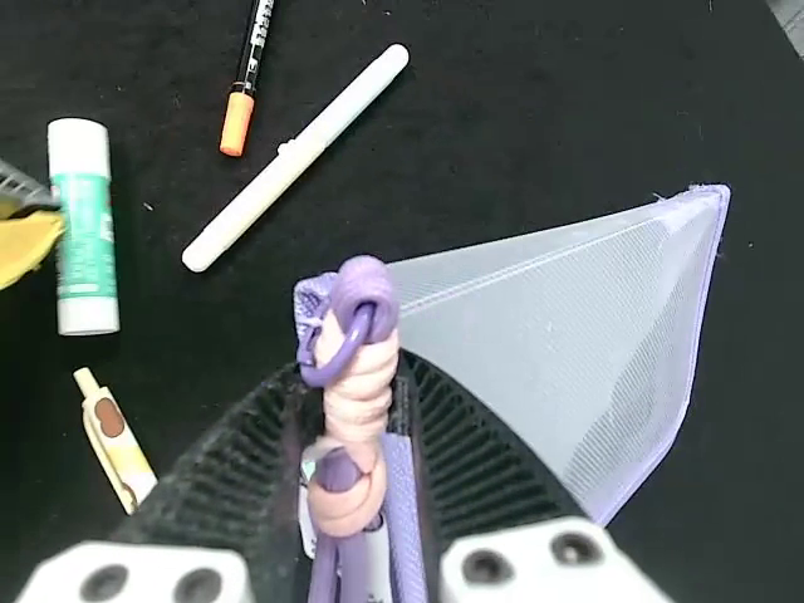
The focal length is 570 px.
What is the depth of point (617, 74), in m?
0.317
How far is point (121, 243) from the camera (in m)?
0.240
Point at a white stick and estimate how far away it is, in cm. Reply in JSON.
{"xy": [299, 151], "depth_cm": 25.7}
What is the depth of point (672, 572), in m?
0.282
